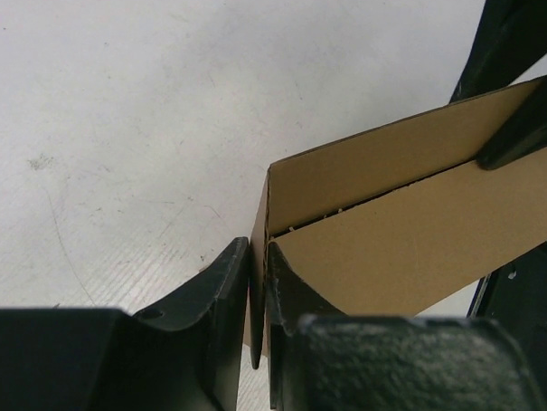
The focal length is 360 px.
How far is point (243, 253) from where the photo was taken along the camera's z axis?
128 mm

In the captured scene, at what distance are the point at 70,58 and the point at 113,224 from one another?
6.85 inches

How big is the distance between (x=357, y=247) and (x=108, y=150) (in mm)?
263

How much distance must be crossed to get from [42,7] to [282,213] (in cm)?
37.0

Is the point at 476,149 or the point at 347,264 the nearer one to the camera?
the point at 347,264

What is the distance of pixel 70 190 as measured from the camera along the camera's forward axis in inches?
12.24

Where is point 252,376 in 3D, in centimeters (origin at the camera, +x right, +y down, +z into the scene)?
(-1.8, 15.1, 31.1)

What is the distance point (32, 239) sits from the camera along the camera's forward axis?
29.2cm

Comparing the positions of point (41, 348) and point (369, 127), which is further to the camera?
point (369, 127)

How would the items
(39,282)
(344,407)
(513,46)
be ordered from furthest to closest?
(39,282) → (513,46) → (344,407)

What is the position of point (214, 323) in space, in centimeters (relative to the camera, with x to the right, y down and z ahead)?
(-1.2, 2.4, 7.2)

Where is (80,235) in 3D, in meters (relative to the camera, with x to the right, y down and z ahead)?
(-0.168, 0.026, 0.303)

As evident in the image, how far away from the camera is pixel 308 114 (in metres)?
0.41

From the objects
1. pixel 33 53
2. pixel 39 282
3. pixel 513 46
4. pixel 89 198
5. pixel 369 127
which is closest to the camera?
pixel 513 46

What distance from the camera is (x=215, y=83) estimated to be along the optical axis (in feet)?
1.26

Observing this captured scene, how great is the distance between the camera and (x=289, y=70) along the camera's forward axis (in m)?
0.42

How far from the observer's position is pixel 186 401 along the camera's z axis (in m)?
0.06

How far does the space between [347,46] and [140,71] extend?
256 mm

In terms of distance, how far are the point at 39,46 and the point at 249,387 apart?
1.237 feet

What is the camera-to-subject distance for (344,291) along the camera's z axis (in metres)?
0.17

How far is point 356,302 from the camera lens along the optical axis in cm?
16.6

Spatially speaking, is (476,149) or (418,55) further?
(418,55)

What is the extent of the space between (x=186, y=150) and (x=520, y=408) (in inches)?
13.72
